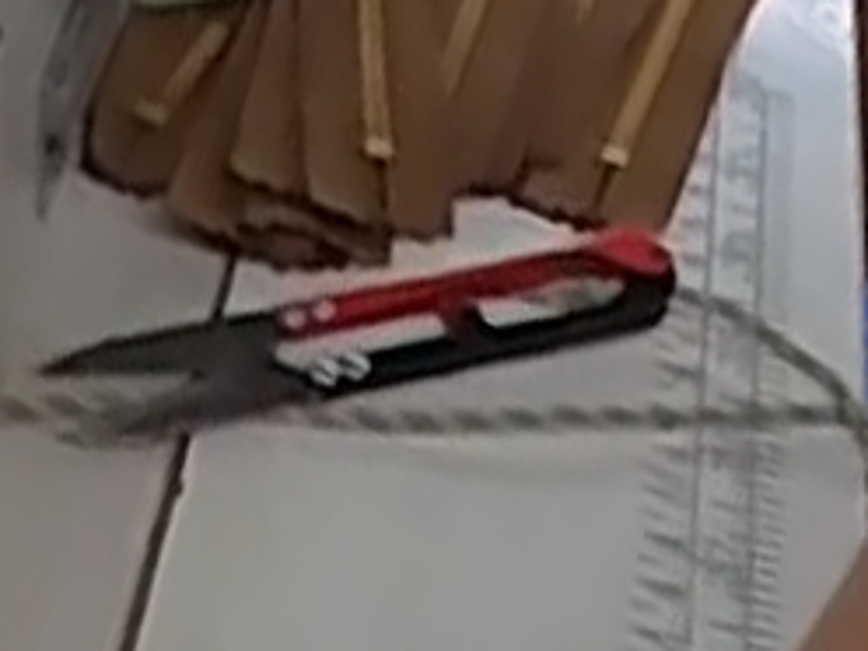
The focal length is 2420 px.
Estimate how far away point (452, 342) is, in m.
0.393
